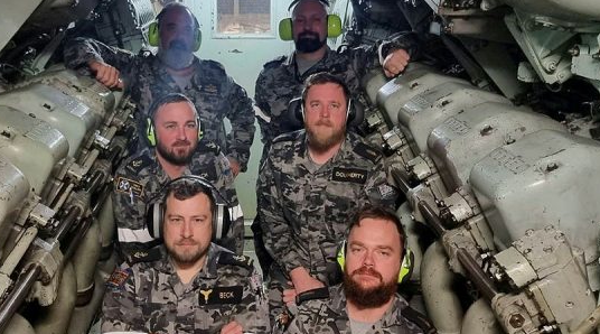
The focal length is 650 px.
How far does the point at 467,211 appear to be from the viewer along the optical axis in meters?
2.93

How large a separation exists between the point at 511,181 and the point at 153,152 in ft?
7.85

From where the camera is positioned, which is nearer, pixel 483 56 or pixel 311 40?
pixel 483 56

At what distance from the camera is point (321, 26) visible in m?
5.53

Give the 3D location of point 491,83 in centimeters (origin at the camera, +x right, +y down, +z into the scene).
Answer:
(121, -53, 420)

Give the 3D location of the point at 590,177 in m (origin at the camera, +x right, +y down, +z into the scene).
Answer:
(1.02, 0.04, 2.39)

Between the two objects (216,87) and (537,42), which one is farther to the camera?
(216,87)

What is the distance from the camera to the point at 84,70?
4884mm

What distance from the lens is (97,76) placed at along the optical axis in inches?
193

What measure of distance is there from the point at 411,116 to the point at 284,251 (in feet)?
3.67

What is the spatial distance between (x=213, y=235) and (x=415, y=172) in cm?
124

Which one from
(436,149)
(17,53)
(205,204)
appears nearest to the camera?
(205,204)

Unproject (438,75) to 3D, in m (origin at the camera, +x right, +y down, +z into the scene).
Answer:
(0.91, -0.61, 4.38)

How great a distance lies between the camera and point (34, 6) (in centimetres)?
360

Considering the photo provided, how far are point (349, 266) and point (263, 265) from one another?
1773mm

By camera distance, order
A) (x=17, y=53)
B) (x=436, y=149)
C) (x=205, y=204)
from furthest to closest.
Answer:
(x=17, y=53) → (x=436, y=149) → (x=205, y=204)

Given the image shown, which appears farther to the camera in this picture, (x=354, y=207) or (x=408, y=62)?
(x=408, y=62)

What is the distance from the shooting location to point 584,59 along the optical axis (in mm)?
2727

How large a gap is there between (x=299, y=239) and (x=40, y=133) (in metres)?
1.55

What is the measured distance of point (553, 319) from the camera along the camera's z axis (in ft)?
7.43

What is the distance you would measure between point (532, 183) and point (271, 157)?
1798 millimetres

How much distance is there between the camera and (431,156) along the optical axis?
361cm

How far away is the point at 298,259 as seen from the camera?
12.3ft
